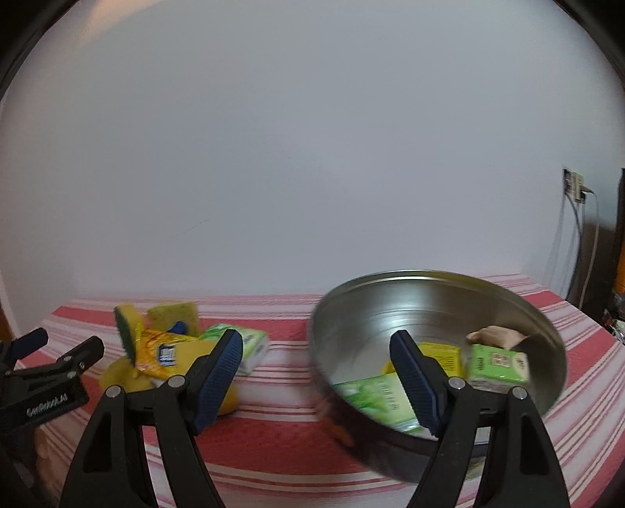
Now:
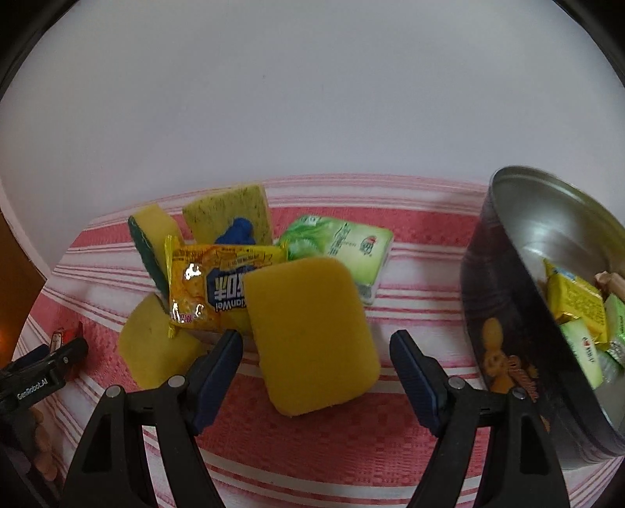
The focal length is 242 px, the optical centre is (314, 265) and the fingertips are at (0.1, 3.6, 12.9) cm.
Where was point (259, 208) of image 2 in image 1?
[192, 317]
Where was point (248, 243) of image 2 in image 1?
[184, 334]
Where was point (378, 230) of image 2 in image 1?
[259, 331]
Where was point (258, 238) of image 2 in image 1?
[190, 333]
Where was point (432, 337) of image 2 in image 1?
[286, 392]
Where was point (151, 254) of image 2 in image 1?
[128, 331]
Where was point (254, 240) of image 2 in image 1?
[188, 334]
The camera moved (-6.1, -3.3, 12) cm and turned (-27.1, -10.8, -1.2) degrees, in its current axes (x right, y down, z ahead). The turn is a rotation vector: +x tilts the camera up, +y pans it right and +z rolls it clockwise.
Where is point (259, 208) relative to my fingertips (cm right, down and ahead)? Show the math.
Same point in image 1: (192, 317)
Lens distortion: too large to triangulate
Depth by eye ≈ 17.9 cm
Right of the camera ≈ -4.2 cm
Down from the camera ≈ -4.3 cm
From the fingertips = (right, down, depth) - fingertips = (-4.2, -4.3, 17.9) - (0.1, 3.6, 12.9) = (-4.3, -7.9, 5.0) cm
Between the fingers? no
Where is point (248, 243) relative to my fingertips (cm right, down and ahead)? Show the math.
Same point in image 1: (184, 334)
Lens distortion: too large to triangulate
Depth by eye ≈ 17.6 cm
Right of the camera = (x - centre x) * depth / focal length = (248 - 314) * 17.6 / 242 = -4.8 cm
Down from the camera = (y - centre y) * depth / focal length = (243 - 265) * 17.6 / 242 = -1.6 cm
From the fingertips = (right, down, depth) - fingertips = (-4.8, -1.6, 17.6) - (0.1, 3.6, 12.9) = (-4.9, -5.2, 4.7) cm
Between the fingers? no
